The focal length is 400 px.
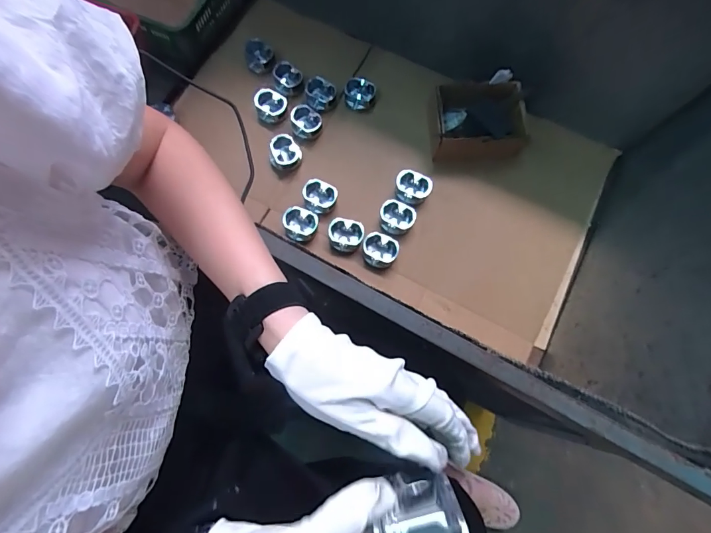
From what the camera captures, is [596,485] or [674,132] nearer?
[674,132]

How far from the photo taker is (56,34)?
7.49 inches

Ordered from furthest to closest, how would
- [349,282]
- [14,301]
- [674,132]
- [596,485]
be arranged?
[596,485] → [674,132] → [349,282] → [14,301]

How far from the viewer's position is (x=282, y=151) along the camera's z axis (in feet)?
3.068

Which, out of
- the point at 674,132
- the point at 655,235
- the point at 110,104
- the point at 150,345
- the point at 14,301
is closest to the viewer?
the point at 14,301

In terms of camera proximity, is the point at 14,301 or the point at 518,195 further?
the point at 518,195

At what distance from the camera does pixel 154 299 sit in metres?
0.308

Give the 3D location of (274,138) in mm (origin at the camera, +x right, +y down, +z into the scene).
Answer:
(-193, -301, 926)

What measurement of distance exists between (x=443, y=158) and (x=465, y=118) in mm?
120

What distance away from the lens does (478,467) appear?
99.6 cm

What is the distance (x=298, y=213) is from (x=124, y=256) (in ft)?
2.075

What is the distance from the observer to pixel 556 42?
3.079 ft

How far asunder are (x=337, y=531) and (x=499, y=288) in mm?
757

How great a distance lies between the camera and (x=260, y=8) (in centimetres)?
106.1

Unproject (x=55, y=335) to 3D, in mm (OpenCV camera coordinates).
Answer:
(-169, 39, 213)

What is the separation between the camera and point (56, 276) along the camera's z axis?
0.213 m

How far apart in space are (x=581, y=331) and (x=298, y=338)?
2.248ft

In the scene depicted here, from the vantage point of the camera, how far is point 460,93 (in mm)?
949

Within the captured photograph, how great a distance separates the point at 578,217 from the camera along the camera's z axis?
3.197ft

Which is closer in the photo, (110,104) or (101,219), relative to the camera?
(110,104)

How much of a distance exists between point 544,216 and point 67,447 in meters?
0.991

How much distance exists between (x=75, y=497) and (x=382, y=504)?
0.188 metres

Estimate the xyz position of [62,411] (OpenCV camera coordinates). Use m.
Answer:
(-0.159, 0.079, 0.207)
